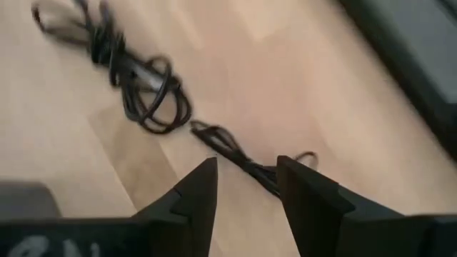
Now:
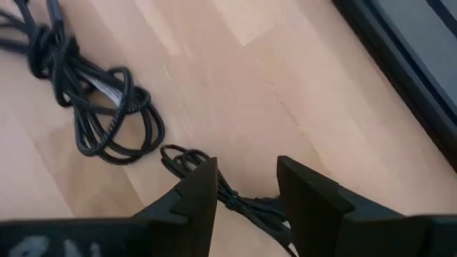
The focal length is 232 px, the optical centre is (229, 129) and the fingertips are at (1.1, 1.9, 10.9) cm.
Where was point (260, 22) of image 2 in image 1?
[272, 22]
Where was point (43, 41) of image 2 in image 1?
[100, 37]
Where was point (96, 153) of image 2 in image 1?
[138, 121]
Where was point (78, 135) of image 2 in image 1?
[127, 109]
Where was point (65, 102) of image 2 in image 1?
[115, 83]
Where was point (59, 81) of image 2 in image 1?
[113, 66]
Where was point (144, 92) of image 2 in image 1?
[176, 78]
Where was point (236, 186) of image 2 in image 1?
[250, 155]
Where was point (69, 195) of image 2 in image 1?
[114, 159]
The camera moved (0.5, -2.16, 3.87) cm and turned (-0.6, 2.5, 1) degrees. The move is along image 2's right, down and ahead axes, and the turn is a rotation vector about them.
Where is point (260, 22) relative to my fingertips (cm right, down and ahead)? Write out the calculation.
In image 1: (272, 22)
Lens distortion: small
Corrected for the turn = (272, 22) rotated by (0.6, -2.5, -1) degrees = (260, 19)
Disparity in y = 19 - 22 = -3 px, too small to triangulate
Estimated depth ≈ 20.4 cm
Right of the camera = (x - centre x) · depth / focal length = (260 - 229) · 20.4 / 232 = 2.7 cm
Down from the camera = (y - centre y) · depth / focal length = (22 - 129) · 20.4 / 232 = -9.4 cm
Offset = (right, down, depth) - fingertips = (2.7, -9.4, 20.4) - (1.1, 1.9, 10.9) = (1.6, -11.3, 9.5) cm
If I closed now, would that point be between the fingertips? no
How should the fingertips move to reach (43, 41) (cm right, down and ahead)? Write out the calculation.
In image 1: (100, 37)
Lens distortion: small
Corrected for the turn = (100, 37) rotated by (0.6, -2.5, -1) degrees = (84, 34)
Disparity in x = 84 - 43 = 41 px
Pixels from centre = 84 - 229 = -145 px
Depth = (focal length · move right - pixels from centre · move ahead) / disparity = (232 · 0.5 - (-145) · 3.87) / 41 = (116 - (-561.15)) / 41 = 677.15 / 41 = 16.5 cm
Right of the camera ≈ -13.4 cm
Down from the camera ≈ -6.4 cm
Offset = (right, down, depth) - fingertips = (-13.4, -6.4, 16.5) - (1.1, 1.9, 10.9) = (-14.5, -8.3, 5.6) cm
If I closed now, would that point be between the fingertips? no
